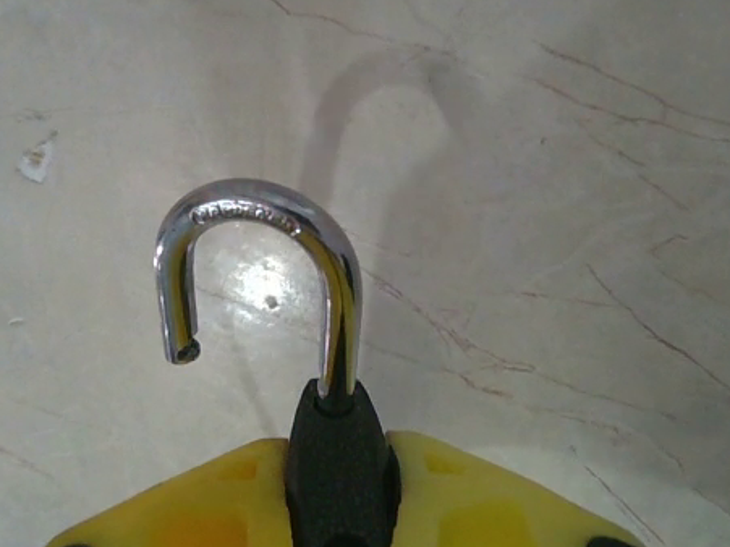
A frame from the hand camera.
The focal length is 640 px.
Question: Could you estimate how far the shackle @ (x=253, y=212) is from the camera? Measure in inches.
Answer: 3.1 in

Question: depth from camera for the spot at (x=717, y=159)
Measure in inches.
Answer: 3.3 in

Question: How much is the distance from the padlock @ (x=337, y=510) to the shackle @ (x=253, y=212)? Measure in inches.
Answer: 1.4 in

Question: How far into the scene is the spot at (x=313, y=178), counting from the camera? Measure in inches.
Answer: 3.9 in

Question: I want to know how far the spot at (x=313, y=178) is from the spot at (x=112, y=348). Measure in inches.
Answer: 2.1 in

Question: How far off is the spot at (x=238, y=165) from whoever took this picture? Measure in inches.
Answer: 4.0 in

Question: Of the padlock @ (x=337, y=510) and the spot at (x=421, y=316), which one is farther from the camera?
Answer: the spot at (x=421, y=316)

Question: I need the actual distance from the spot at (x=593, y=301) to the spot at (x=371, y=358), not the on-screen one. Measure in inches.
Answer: 1.4 in

